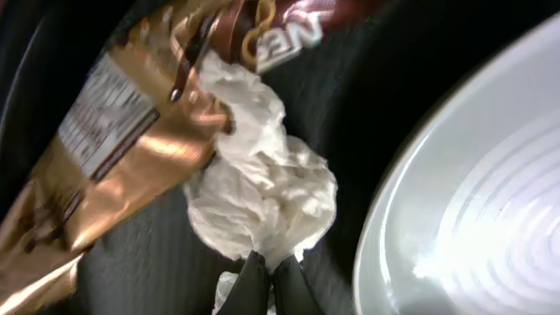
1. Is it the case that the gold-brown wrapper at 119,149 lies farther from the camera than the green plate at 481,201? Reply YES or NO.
NO.
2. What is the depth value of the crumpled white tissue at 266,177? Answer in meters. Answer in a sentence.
Along the camera's viewing axis, the crumpled white tissue at 266,177 is 0.095 m out.
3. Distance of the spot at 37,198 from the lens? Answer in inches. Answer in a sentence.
The camera is separated from the spot at 37,198 by 3.6 in.
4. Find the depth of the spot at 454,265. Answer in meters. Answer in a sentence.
The depth of the spot at 454,265 is 0.125 m.
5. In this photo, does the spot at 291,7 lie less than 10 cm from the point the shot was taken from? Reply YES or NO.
YES.
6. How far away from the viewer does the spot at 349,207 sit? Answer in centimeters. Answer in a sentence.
From the viewpoint of this photo, the spot at 349,207 is 11.7 cm away.
